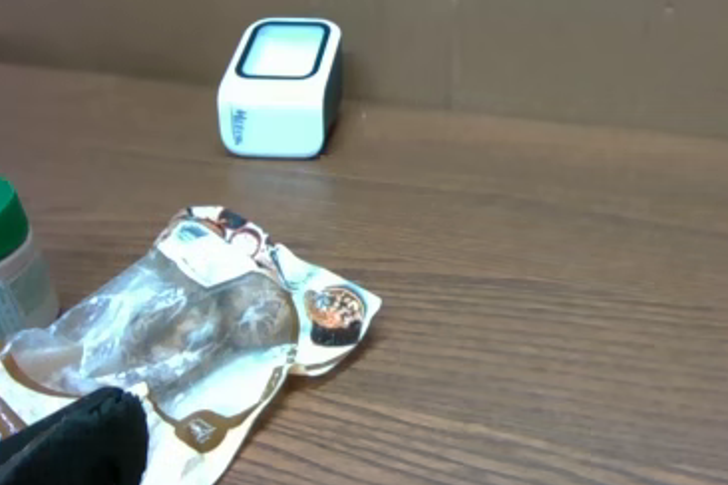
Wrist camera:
Is the target, the packet at column 221, row 317, left or right of where the fingers are?
Answer:
Left
what's the forward distance to the packet at column 221, row 317 from the fingertips along the approach axis
Answer:
19.8 cm
